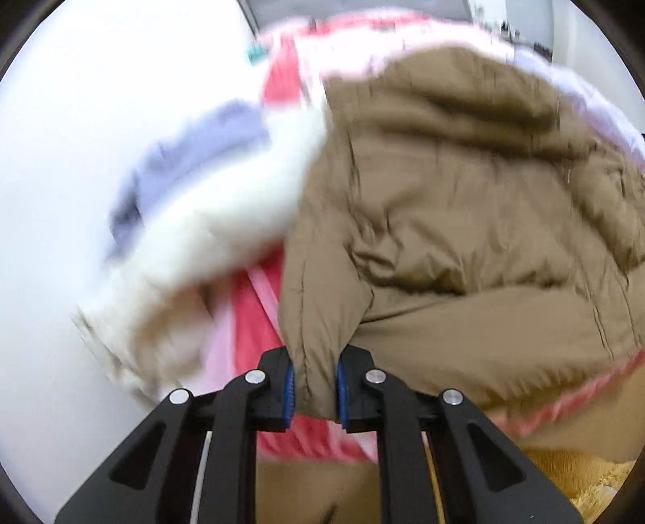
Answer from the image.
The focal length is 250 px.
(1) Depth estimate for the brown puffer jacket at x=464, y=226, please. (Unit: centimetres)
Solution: 14.4 centimetres
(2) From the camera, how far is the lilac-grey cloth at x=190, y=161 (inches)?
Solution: 14.0 inches
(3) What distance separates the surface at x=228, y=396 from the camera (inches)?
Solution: 2.6 inches
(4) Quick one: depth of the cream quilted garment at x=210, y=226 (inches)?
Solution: 8.6 inches
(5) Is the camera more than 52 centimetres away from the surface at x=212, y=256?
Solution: No
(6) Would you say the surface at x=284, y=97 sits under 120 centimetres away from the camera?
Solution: Yes
